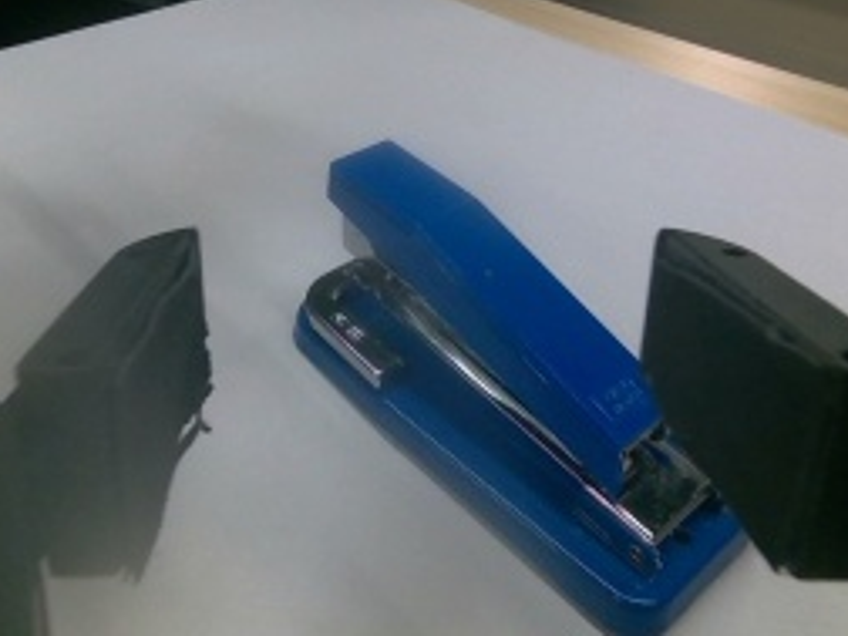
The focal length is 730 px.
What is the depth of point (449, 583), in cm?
16.9
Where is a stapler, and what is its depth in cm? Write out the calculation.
Position in the image: (445, 331)
Edges: (367, 254), (700, 587)
Size in the image = √((700 - 367)² + (587 - 254)²) = 471 px
Real size ≈ 12.0 cm
Distance = focal length · real size / size in the image = 730 · 12.0 / 471 = 18.6 cm
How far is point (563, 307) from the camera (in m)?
0.177
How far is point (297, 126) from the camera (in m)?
0.353
